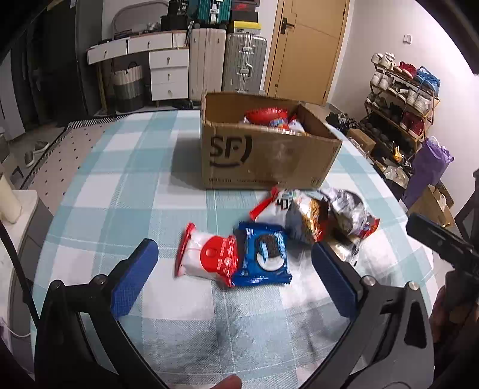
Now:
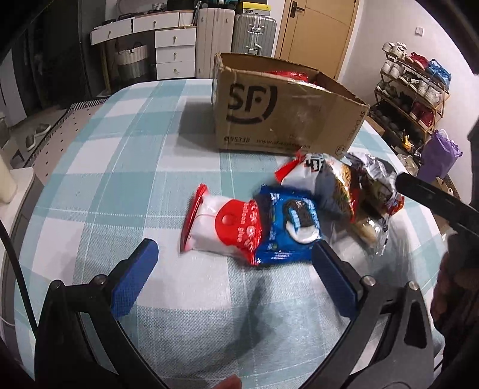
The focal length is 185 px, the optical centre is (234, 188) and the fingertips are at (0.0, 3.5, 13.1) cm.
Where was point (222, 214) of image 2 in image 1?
[206, 248]
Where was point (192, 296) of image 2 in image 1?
[183, 310]
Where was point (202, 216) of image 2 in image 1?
[190, 250]
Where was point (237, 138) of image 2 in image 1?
[220, 179]
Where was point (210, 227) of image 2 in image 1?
[196, 258]
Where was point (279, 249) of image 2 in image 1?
[251, 275]
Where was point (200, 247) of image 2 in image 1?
[189, 272]
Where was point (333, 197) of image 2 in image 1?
[301, 229]
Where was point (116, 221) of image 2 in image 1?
[122, 251]
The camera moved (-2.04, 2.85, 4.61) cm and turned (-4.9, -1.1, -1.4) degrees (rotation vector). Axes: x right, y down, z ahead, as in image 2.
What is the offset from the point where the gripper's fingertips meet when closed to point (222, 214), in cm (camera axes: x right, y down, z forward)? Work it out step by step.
In image 1: (206, 248)
Lens distortion: too large to triangulate
Depth ≈ 17.1 cm
Right of the camera = (x - centre x) * depth / focal length = (222 - 234) * 17.1 / 185 = -1.1 cm
Down from the camera = (y - centre y) * depth / focal length = (214 - 188) * 17.1 / 185 = 2.4 cm
From the fingertips = (right, down, depth) - fingertips = (-1.1, 2.4, 17.1) - (0.0, 3.5, 13.1) = (-1.1, -1.1, 4.0) cm
Between the fingers? no
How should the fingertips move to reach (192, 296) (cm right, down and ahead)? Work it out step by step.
In image 1: (183, 310)
Lens distortion: too large to triangulate
Depth ≈ 14.2 cm
Right of the camera ≈ -3.9 cm
Down from the camera ≈ 9.8 cm
From the fingertips = (right, down, depth) - fingertips = (-3.9, 9.8, 14.2) - (0.0, 3.5, 13.1) = (-3.9, 6.3, 1.1) cm
Between the fingers? no
